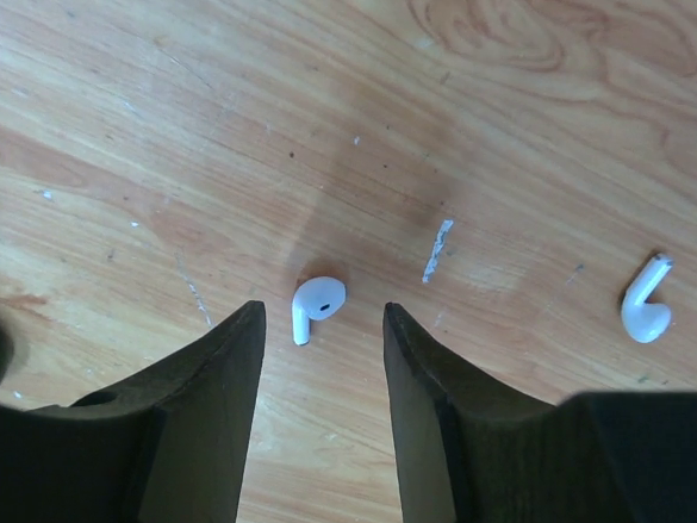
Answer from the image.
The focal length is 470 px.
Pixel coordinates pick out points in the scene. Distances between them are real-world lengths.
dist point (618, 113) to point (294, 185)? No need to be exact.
10 cm

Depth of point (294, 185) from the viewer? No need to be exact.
15 cm

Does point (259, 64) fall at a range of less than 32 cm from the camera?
Yep

